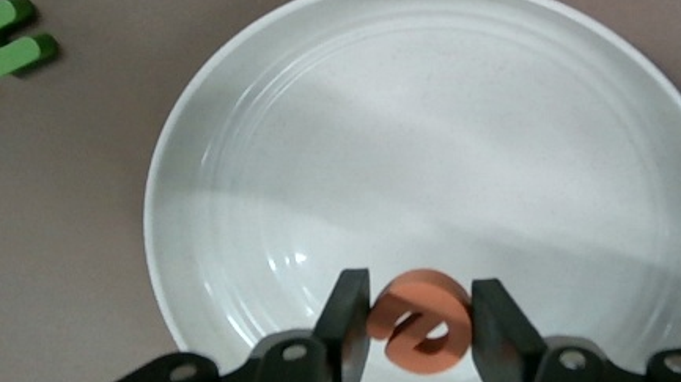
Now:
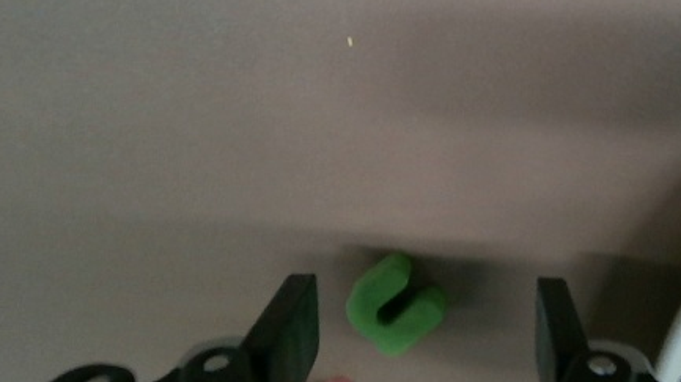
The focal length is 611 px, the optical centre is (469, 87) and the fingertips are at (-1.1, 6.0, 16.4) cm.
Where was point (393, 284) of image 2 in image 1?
[2, 17]
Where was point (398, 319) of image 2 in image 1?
[4, 47]
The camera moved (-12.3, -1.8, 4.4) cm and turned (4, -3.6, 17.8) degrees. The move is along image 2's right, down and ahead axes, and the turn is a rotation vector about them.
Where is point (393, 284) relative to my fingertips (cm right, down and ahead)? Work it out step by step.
Same point in image 1: (2, 17)
Lens distortion: small
With the camera's turn undone = (2, 17) rotated by (-4, 3.6, -17.8) degrees = (66, 195)
Parallax in x = 66 − 393 = -327 px
Pixels from centre = 66 − 469 = -403 px
Depth = (focal length × move right − pixels from centre × move ahead) / parallax = (611 × (-12.3) − (-403) × 4.4) / (-327) = (-7515.3 − (-1773.2)) / (-327) = -5742.1 / (-327) = 17.6 cm
Right of the camera = (x − centre x) × depth / focal length = (393 − 469) × 17.6 / 611 = -2.2 cm
Down from the camera = (y − centre y) × depth / focal length = (284 − 87) × 17.6 / 611 = 5.7 cm
Offset = (right, down, depth) − fingertips = (-2.2, 5.7, 17.6) − (-1.1, 6.0, 16.4) = (-1.1, -0.3, 1.2) cm
Between the fingers? maybe
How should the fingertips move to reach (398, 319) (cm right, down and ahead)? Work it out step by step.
Same point in image 1: (4, 47)
Lens distortion: small
With the camera's turn undone = (4, 47) rotated by (-4, 3.6, -17.8) degrees = (75, 223)
Parallax in x = 75 − 398 = -323 px
Pixels from centre = 75 − 469 = -394 px
Depth = (focal length × move right − pixels from centre × move ahead) / parallax = (611 × (-12.3) − (-394) × 4.4) / (-323) = (-7515.3 − (-1733.6)) / (-323) = -5781.7 / (-323) = 17.9 cm
Right of the camera = (x − centre x) × depth / focal length = (398 − 469) × 17.9 / 611 = -2.1 cm
Down from the camera = (y − centre y) × depth / focal length = (319 − 87) × 17.9 / 611 = 6.8 cm
Offset = (right, down, depth) − fingertips = (-2.1, 6.8, 17.9) − (-1.1, 6.0, 16.4) = (-1.0, 0.8, 1.5) cm
Between the fingers? maybe
